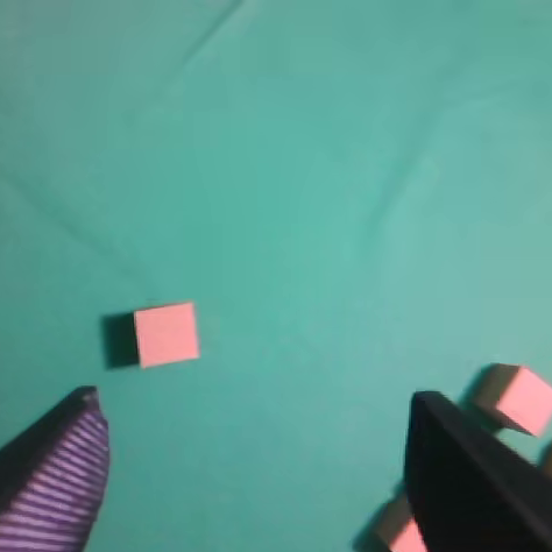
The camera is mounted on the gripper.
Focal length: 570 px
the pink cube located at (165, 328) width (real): 0.031 m
